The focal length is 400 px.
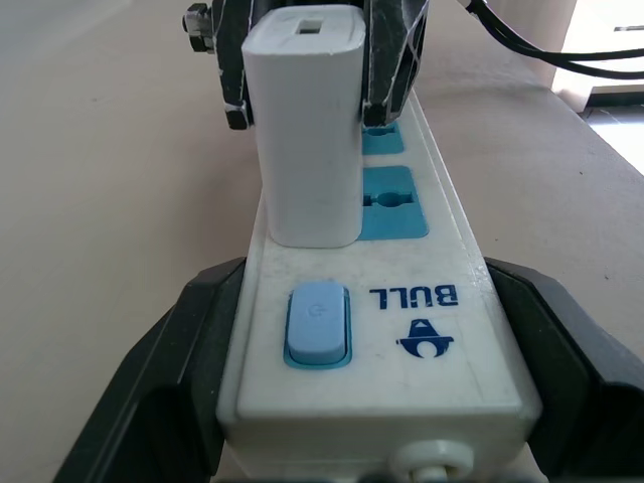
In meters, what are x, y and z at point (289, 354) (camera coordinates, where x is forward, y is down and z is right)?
(0.075, 0.021, -0.006)

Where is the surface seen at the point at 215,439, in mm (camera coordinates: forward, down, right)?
(68, 34, -18)

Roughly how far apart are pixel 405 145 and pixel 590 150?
0.100 m

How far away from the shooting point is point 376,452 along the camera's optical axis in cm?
7.2

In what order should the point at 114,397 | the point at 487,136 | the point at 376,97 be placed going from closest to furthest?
the point at 114,397
the point at 376,97
the point at 487,136

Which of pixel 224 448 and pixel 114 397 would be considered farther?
pixel 224 448

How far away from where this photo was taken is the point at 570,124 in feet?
0.623

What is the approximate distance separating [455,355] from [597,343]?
0.022 m

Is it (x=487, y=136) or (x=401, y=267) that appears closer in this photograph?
(x=401, y=267)

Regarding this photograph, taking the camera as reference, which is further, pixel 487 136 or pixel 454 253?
pixel 487 136

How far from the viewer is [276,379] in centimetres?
7.0

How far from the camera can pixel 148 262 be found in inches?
5.16

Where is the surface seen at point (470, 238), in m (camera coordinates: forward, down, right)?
(0.095, -0.001, 0.036)

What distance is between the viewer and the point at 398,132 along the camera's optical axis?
0.136 meters

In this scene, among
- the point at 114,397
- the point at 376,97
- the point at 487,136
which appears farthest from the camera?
the point at 487,136

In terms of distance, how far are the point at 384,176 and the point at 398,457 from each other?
2.83 inches

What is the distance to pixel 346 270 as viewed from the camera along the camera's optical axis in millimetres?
88

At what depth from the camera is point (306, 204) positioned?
88 mm

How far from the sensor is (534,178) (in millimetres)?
161

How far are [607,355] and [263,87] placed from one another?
0.074 meters

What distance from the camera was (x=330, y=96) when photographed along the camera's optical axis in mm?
75

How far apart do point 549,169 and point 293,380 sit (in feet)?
0.486

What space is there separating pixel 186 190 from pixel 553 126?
173 millimetres
